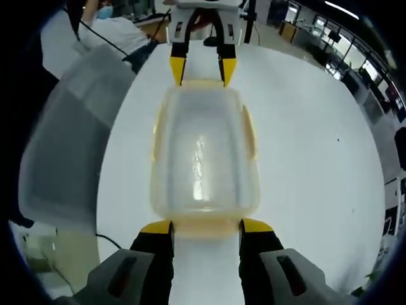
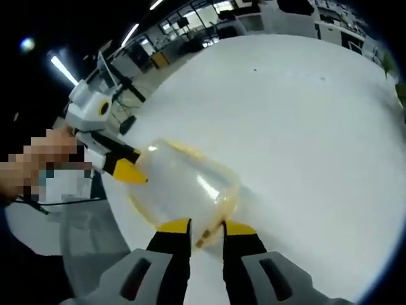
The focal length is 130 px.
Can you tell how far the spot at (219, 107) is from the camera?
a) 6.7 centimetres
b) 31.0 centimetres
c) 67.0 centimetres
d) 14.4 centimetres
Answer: b
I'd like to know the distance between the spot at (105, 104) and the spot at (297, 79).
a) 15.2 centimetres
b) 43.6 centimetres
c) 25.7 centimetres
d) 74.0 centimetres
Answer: b
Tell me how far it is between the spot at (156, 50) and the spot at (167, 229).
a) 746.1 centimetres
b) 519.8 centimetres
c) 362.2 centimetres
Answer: b
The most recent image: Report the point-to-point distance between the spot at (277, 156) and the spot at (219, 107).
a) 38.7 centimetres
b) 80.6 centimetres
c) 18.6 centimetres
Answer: c
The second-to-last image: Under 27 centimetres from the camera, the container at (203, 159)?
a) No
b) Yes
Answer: b
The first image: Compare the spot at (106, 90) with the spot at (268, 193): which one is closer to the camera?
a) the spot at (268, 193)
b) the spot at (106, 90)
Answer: a
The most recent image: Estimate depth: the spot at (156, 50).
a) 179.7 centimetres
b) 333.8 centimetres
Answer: b
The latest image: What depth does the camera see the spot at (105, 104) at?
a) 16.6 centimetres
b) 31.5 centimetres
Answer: a
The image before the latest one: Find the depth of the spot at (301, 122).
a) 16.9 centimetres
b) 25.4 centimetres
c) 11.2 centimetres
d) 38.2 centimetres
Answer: b
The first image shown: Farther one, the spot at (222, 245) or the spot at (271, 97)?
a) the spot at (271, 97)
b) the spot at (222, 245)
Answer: a
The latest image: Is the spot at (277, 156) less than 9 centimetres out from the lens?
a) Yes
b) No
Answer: b
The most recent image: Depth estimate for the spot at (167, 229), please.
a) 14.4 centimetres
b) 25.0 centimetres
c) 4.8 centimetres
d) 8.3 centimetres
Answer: d
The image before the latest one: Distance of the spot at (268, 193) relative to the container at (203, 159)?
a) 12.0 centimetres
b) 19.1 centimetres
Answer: a
